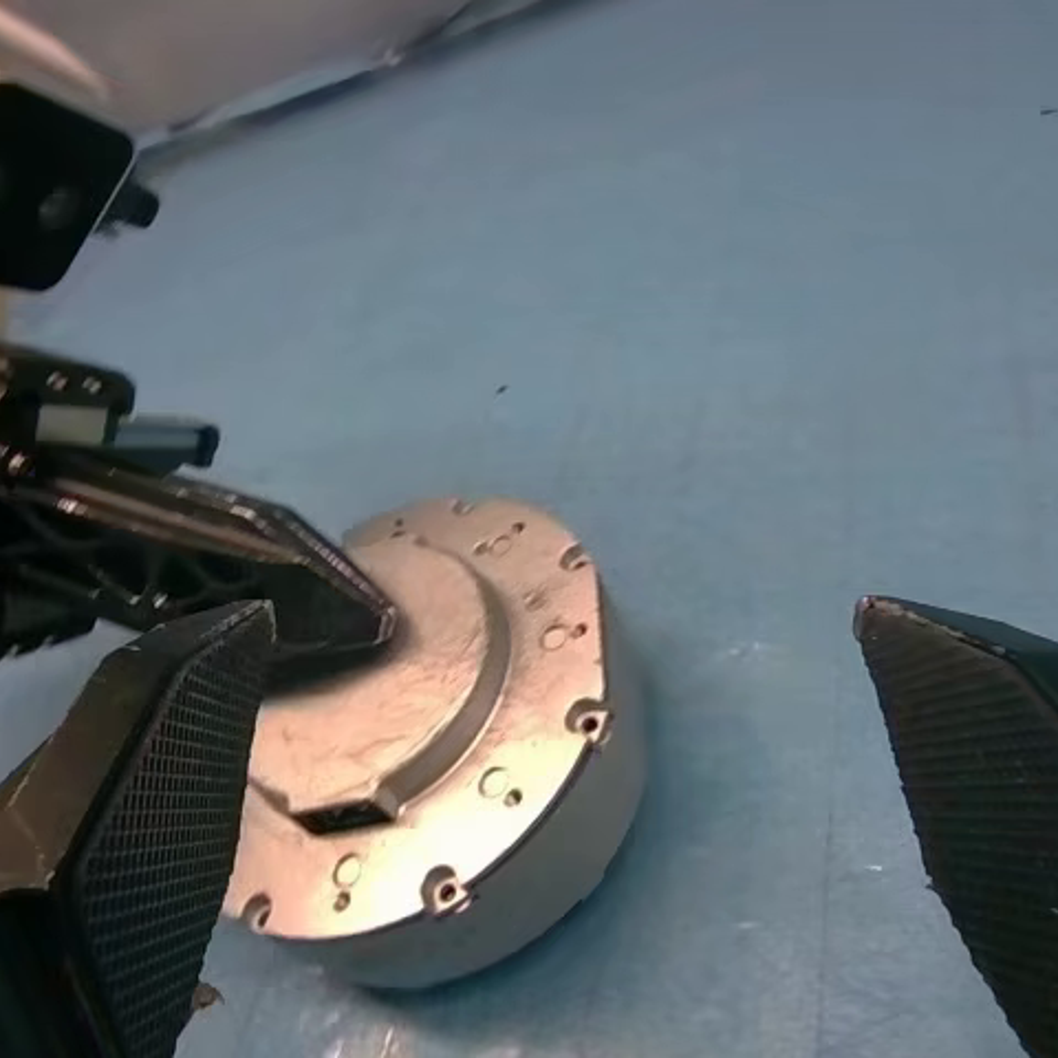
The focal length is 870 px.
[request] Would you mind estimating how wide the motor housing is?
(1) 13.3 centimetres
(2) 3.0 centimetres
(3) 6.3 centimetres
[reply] (3)
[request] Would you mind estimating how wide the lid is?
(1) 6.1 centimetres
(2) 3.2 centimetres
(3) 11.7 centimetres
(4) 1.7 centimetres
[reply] (1)
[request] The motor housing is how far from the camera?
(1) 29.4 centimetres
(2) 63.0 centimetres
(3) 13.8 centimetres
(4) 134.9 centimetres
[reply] (3)
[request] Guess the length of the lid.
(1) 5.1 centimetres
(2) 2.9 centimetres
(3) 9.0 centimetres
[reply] (3)
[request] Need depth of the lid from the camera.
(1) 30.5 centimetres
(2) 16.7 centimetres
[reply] (2)
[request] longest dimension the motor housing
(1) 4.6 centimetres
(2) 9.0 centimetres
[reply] (2)
